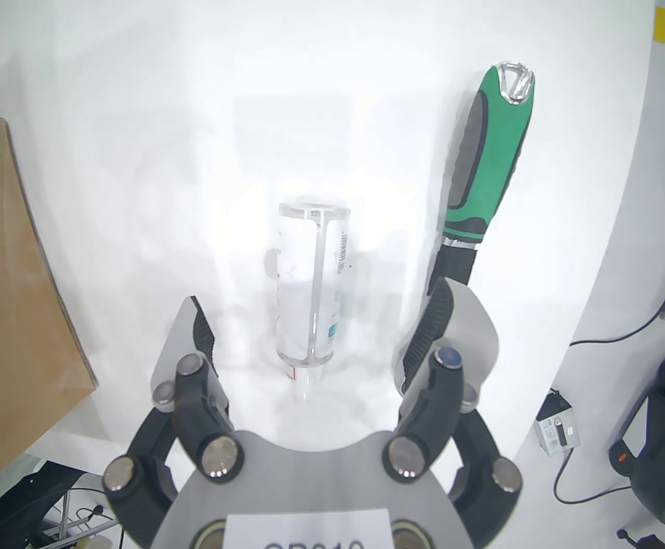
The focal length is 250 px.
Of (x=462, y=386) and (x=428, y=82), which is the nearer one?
(x=462, y=386)

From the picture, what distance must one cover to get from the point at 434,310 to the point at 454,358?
2.3cm

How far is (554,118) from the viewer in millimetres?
126

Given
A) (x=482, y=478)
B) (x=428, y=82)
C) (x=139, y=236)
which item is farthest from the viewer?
(x=139, y=236)

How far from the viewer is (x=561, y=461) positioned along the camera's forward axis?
1.02 metres

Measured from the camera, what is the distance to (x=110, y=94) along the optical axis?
14.1 centimetres

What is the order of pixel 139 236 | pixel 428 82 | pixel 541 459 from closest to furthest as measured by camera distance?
pixel 428 82 → pixel 139 236 → pixel 541 459

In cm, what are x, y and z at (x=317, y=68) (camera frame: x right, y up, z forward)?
(-0.4, 11.1, 12.9)

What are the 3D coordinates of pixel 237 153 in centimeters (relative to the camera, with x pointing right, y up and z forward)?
(-5.3, 7.3, 14.8)

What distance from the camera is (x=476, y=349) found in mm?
87

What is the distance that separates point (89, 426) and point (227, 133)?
1.088 feet

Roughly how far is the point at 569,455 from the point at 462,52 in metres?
1.61

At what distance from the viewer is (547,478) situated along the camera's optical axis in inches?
41.81

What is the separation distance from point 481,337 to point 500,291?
97 mm

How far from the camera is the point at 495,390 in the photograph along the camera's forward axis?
7.46 inches

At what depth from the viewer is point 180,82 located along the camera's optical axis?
0.14m

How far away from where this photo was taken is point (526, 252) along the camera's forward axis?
0.15 metres

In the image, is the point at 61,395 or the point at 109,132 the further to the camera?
the point at 61,395

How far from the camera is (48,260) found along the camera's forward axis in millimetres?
187

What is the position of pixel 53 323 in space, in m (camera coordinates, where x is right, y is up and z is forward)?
(-0.223, -0.039, 0.195)

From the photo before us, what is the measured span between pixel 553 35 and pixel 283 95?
14.8cm

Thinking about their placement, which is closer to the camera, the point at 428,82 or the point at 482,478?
the point at 482,478

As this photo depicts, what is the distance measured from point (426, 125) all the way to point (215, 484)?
0.17 m
